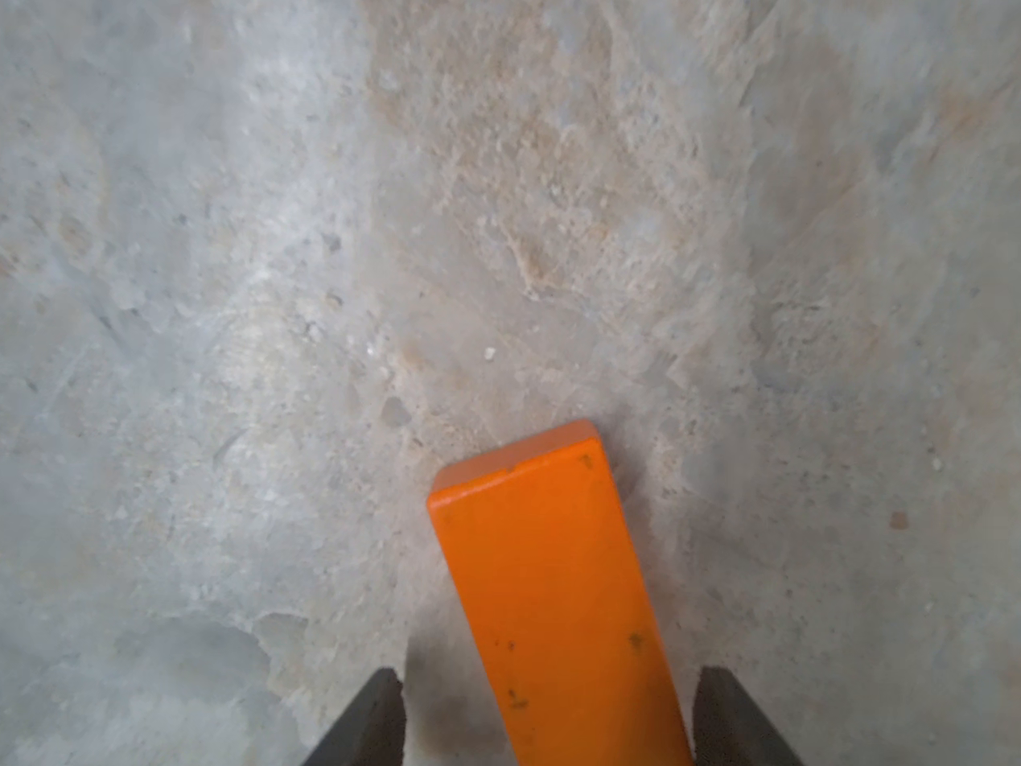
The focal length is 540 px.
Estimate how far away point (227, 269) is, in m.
0.090
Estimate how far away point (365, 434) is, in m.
0.096
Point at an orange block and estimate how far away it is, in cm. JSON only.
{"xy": [524, 506], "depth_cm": 8.3}
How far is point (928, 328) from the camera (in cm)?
10.1
